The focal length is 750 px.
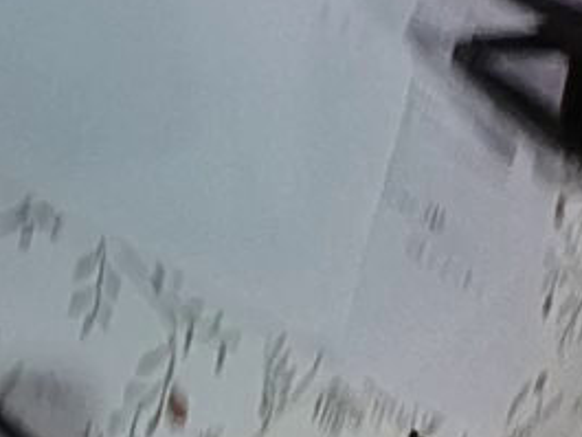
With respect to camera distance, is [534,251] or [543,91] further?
[543,91]

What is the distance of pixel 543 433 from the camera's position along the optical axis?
316 millimetres

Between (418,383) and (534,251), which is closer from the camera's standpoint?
(418,383)

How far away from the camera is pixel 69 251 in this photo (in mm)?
234

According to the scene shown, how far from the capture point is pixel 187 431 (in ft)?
0.783

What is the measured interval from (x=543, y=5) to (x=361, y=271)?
0.393 ft

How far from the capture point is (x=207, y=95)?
0.903ft

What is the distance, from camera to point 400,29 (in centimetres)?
33.7

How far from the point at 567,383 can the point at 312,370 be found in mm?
139

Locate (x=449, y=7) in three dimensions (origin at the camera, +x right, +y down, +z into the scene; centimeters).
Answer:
(8.1, -10.2, 35.9)

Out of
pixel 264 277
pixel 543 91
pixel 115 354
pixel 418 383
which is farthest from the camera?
pixel 543 91

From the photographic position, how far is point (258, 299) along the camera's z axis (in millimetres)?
263

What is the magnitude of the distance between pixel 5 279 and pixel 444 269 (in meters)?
0.176

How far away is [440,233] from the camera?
31.4cm

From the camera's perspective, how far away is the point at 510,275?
1.079ft

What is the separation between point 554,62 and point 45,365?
0.300m

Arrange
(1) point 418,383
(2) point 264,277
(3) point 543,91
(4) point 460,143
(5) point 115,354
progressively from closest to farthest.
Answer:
(5) point 115,354 → (2) point 264,277 → (1) point 418,383 → (4) point 460,143 → (3) point 543,91

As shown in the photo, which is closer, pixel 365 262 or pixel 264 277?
pixel 264 277

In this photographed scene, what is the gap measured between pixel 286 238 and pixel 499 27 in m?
0.182

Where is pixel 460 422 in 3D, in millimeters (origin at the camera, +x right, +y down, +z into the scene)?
(70, 83, 294)

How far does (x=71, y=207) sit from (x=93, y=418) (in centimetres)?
6.9

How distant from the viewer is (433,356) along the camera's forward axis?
11.63 inches

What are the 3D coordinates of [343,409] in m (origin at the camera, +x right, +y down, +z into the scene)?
(0.021, 0.070, 0.269)
